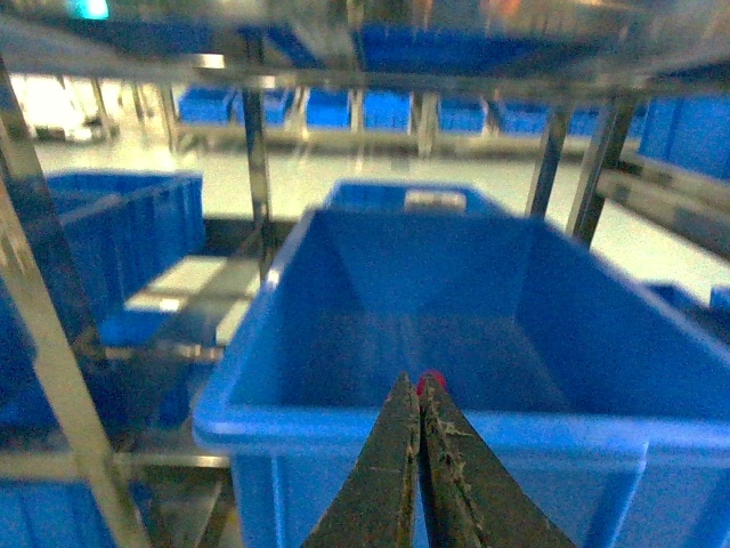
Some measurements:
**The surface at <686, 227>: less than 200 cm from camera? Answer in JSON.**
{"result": true}

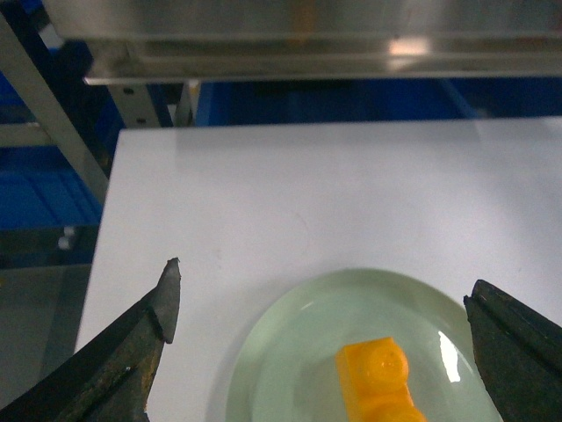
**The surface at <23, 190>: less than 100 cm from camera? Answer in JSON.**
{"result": true}

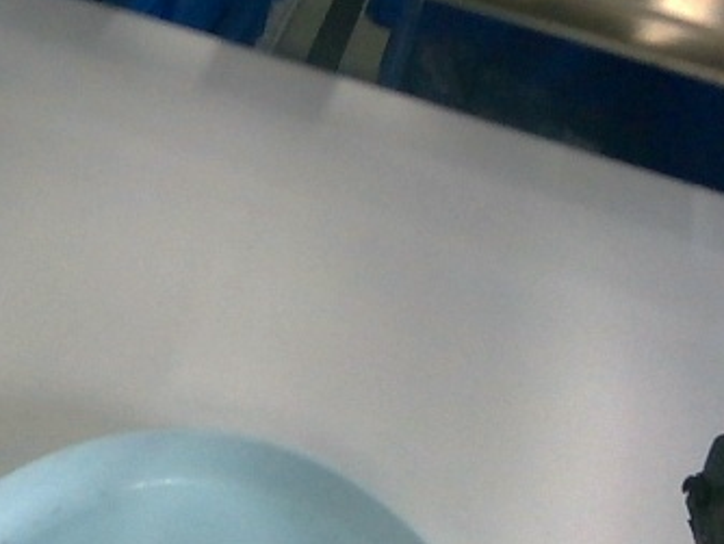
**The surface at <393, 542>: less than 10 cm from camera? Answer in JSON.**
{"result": false}

